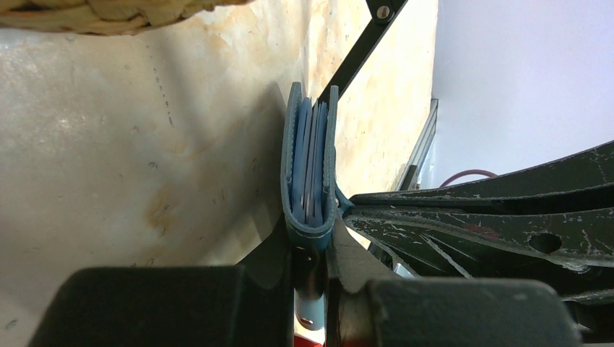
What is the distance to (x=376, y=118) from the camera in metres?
0.29

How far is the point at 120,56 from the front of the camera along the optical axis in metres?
0.08

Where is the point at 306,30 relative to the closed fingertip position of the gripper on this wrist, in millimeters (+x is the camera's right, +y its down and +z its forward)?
(-3, -92, 8)

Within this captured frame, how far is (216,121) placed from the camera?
0.374ft

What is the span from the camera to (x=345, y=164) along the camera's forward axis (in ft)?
0.78

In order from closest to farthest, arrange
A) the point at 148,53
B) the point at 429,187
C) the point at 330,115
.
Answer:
the point at 148,53
the point at 330,115
the point at 429,187

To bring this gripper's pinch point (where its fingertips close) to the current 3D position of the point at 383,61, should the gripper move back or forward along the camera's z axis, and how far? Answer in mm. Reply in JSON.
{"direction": "forward", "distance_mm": 128}

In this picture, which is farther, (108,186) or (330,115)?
(330,115)

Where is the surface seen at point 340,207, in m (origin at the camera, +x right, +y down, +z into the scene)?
(0.013, 0.016, 0.147)

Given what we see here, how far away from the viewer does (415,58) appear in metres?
0.39

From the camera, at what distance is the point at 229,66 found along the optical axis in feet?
0.38

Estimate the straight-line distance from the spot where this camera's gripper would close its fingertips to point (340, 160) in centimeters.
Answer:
8.6

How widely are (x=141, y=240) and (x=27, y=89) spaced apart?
0.161 feet

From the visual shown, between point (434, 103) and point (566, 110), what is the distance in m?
0.21

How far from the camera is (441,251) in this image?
14.4cm

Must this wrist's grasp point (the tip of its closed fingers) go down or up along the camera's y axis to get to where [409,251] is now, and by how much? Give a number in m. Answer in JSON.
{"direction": "down", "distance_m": 0.018}

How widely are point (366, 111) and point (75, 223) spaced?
0.724 ft

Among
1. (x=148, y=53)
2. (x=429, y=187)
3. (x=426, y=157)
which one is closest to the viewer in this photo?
(x=148, y=53)

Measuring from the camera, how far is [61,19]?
0.07 meters

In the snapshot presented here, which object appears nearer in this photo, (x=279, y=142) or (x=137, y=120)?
(x=137, y=120)

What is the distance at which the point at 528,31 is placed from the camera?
1.577 ft

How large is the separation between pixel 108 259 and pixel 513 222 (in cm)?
13.9

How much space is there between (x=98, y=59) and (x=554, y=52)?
24.01 inches

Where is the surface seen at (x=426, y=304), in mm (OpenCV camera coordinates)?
(14, 16, 37)

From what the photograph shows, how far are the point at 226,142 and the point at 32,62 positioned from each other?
0.06m

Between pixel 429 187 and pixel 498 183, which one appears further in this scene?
pixel 429 187

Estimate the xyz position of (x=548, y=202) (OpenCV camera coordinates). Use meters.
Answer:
(0.093, 0.011, 0.122)
